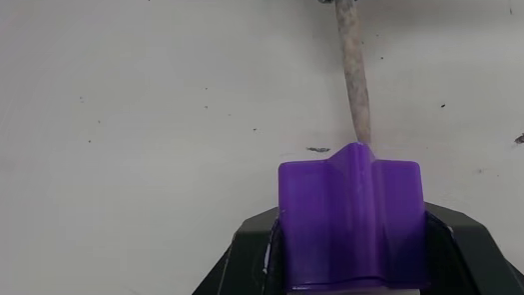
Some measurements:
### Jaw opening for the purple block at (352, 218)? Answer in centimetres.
Approx. 3.1 cm.

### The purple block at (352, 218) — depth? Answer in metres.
Approx. 0.078 m.

